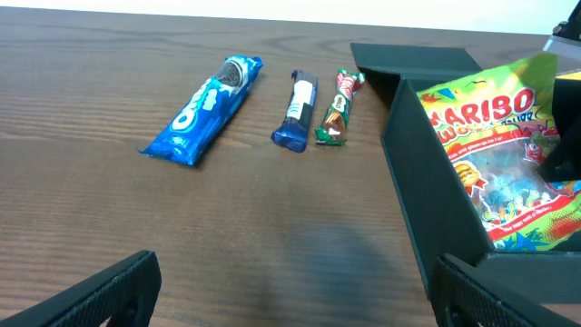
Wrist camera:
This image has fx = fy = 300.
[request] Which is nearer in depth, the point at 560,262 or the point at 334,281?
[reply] The point at 560,262 is nearer.
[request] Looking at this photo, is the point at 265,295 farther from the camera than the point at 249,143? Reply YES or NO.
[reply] NO.
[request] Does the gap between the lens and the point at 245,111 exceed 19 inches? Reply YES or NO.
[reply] NO.
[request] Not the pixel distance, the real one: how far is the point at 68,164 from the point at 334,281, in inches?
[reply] 10.9 inches or so.
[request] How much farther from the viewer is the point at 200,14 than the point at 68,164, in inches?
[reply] The point at 200,14 is 10.7 inches farther back.
